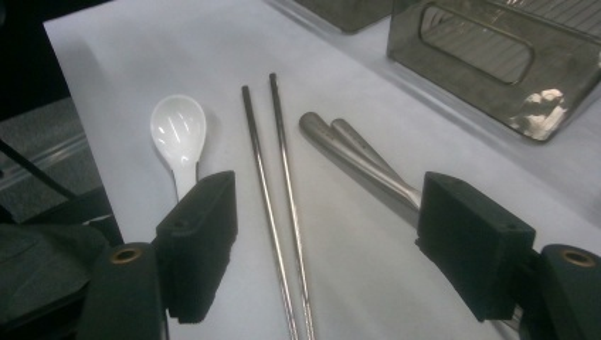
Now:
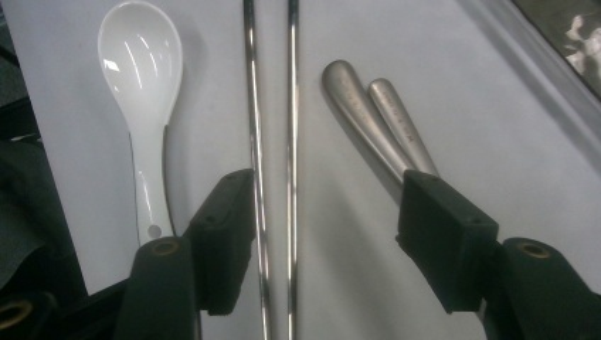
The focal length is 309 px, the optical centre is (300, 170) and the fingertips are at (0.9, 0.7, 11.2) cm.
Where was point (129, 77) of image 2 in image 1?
[170, 135]
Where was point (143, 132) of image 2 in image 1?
[182, 165]
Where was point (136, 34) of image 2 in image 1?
[176, 112]
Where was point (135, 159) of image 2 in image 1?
[177, 182]
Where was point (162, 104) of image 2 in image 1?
[194, 149]
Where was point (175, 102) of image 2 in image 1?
[202, 148]
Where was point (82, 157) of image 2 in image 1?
[134, 195]
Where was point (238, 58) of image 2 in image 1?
[242, 123]
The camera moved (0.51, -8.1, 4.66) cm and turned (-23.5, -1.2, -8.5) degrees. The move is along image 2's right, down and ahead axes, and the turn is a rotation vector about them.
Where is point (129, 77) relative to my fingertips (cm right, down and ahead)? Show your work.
Same point in image 1: (170, 135)
Lens distortion: small
Corrected for the turn = (170, 135) rotated by (23.5, 1.2, 8.5) degrees = (175, -30)
Parallax in y = -30 − 77 = -107 px
Pixels from centre = -30 − 170 = -200 px
Depth = (focal length × move down − pixels from centre × move ahead) / parallax = (309 × (-8.1) − (-200) × 4.66) / (-107) = (-2502.9 − (-932)) / (-107) = -1570.9 / (-107) = 14.7 cm
Right of the camera = (x − centre x) × depth / focal length = (129 − 300) × 14.7 / 309 = -8.1 cm
Down from the camera = (y − centre y) × depth / focal length = (77 − 170) × 14.7 / 309 = -4.4 cm
From the fingertips = (right, down, depth) − fingertips = (-8.1, -4.4, 14.7) − (0.9, 0.7, 11.2) = (-9.0, -5.1, 3.5) cm
Between the fingers? no
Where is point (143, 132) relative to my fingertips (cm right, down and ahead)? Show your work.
Same point in image 1: (182, 165)
Lens distortion: small
Corrected for the turn = (182, 165) rotated by (23.5, 1.2, 8.5) degrees = (189, 11)
Parallax in y = 11 − 132 = -121 px
Pixels from centre = 11 − 170 = -159 px
Depth = (focal length × move down − pixels from centre × move ahead) / parallax = (309 × (-8.1) − (-159) × 4.66) / (-121) = (-2502.9 − (-740.94)) / (-121) = -1761.96 / (-121) = 14.6 cm
Right of the camera = (x − centre x) × depth / focal length = (143 − 300) × 14.6 / 309 = -7.4 cm
Down from the camera = (y − centre y) × depth / focal length = (132 − 170) × 14.6 / 309 = -1.8 cm
From the fingertips = (right, down, depth) − fingertips = (-7.4, -1.8, 14.6) − (0.9, 0.7, 11.2) = (-8.3, -2.5, 3.4) cm
Between the fingers? no
